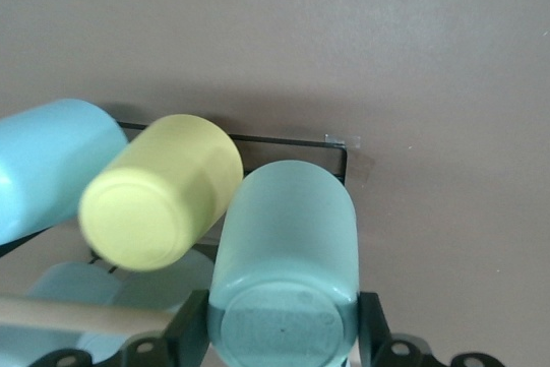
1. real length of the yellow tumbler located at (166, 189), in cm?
9.9
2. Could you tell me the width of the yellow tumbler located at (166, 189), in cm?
5.9
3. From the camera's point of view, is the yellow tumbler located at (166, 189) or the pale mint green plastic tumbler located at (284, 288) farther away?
yellow tumbler
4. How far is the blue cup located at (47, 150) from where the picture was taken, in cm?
20.4
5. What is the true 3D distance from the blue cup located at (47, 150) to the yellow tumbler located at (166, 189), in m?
0.074
